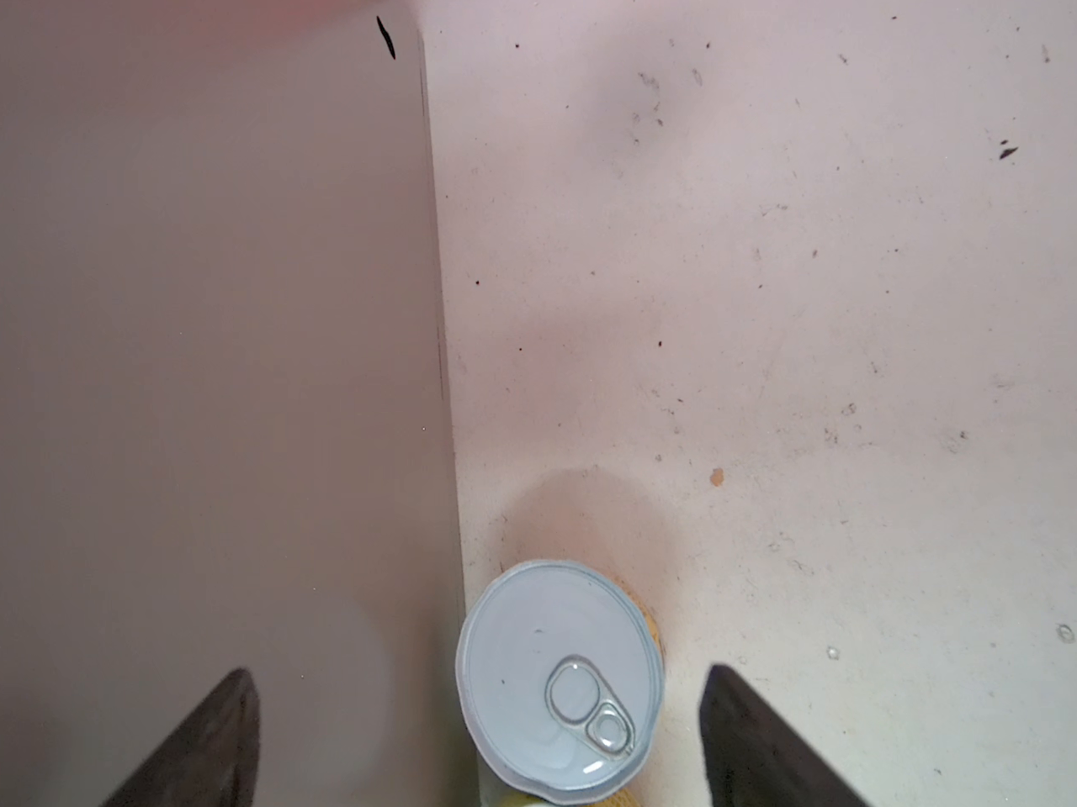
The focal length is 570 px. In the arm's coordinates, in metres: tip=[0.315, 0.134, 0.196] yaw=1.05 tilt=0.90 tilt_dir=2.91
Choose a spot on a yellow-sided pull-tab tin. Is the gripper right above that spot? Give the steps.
Yellow-sided pull-tab tin: pixel (555, 682)
Spot straight below the gripper: (579, 654)
Gap right in the picture ≈ -0.009 m
Gap up in the picture ≈ -0.009 m
Picture right, in the arm's axes = (cos(yaw), sin(yaw)) = (cos(1.05), sin(1.05)) = (0.498, 0.867)
Picture up, in the arm's axes = (-sin(yaw), cos(yaw)) = (-0.867, 0.498)
Move = gap right · picture right + gap up · picture up = -0.009 · (0.498, 0.867) + (-0.009) · (-0.867, 0.498) = (0.003, -0.012) m
New position = tip + move = (0.315, 0.134) + (0.003, -0.012) = (0.318, 0.122) m
Distance to move = √(0.003² + (-0.012)²) = 0.012 m
Lined up (within 0.02 m)? 0.012 < 0.02, so yes
